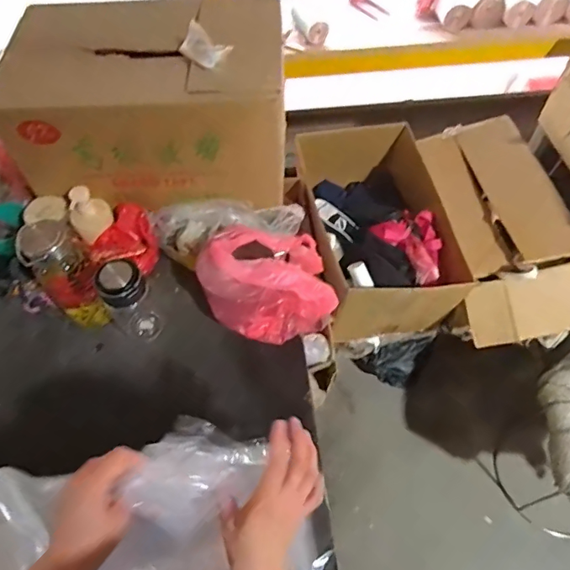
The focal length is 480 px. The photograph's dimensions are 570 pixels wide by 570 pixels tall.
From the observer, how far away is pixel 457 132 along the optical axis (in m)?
1.38

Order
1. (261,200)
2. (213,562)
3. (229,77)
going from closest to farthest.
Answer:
(213,562)
(229,77)
(261,200)

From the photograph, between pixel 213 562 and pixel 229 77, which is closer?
pixel 213 562

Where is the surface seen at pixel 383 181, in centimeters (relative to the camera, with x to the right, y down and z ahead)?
(28.0, -29.4, 135.4)

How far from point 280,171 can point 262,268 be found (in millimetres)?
293

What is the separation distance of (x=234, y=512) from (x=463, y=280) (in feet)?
2.64

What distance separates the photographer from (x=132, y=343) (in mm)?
885

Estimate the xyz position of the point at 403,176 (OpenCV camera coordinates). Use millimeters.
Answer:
(322, -294, 1303)

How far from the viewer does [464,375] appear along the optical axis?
180.5cm

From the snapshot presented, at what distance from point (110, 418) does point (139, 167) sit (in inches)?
18.00

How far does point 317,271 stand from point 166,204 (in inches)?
13.04

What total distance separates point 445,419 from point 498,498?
0.45m

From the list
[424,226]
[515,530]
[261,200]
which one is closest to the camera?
[261,200]

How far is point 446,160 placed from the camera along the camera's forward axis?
135.0 cm

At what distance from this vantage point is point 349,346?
1360 mm

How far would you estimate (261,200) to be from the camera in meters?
1.01

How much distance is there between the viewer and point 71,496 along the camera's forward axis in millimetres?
472

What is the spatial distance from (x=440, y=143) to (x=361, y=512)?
1.10m

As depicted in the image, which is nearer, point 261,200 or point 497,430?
point 261,200

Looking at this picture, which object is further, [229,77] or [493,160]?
[493,160]

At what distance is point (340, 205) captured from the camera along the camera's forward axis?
1.39 metres

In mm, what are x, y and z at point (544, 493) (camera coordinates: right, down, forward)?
(750, 604, 1383)

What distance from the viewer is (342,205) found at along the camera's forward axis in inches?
54.69
